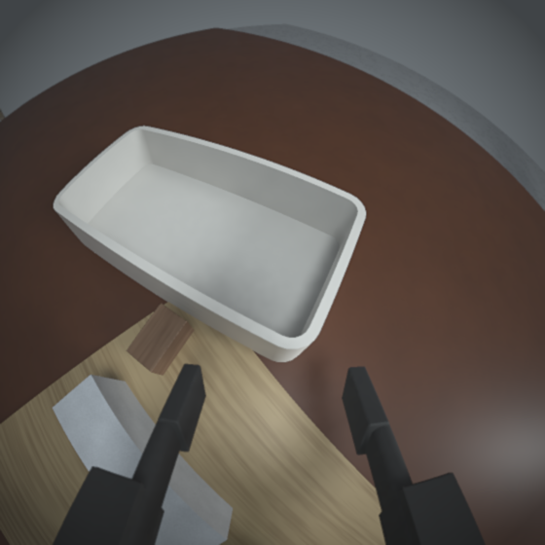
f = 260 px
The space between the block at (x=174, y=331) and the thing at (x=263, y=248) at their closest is 0.7 centimeters.
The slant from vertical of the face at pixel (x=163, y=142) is 0 deg.
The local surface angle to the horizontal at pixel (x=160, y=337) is 0 deg.
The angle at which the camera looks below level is 63 deg.
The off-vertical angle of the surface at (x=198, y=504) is 0 deg.
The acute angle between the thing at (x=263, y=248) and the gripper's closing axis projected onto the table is 26 deg.
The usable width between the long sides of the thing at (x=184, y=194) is 10.7 centimeters.
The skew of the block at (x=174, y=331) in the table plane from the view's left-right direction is 60 deg.
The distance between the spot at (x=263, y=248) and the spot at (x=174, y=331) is 9.4 centimeters.
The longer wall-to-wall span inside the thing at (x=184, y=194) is 22.1 centimeters.
